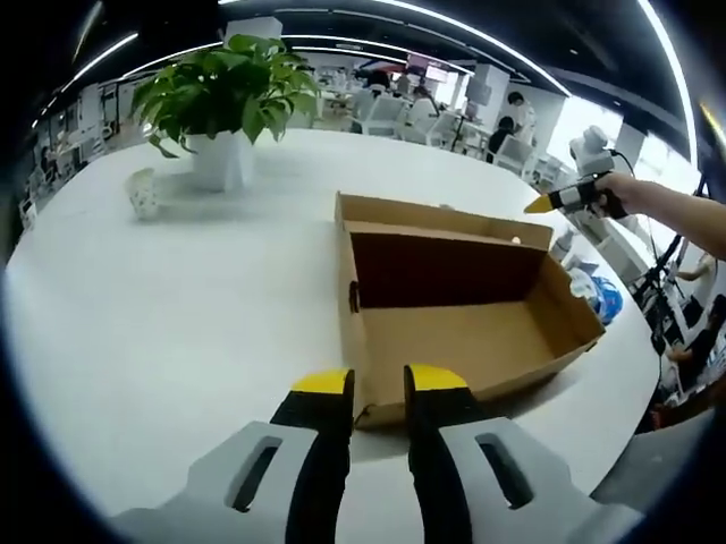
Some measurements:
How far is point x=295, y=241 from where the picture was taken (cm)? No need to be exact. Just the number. 33
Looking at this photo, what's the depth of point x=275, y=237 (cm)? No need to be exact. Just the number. 32
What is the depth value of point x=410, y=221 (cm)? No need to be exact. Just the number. 39
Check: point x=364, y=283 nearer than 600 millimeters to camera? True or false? true
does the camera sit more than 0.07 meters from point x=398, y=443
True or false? true
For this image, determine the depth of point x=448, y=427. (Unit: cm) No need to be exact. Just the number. 6
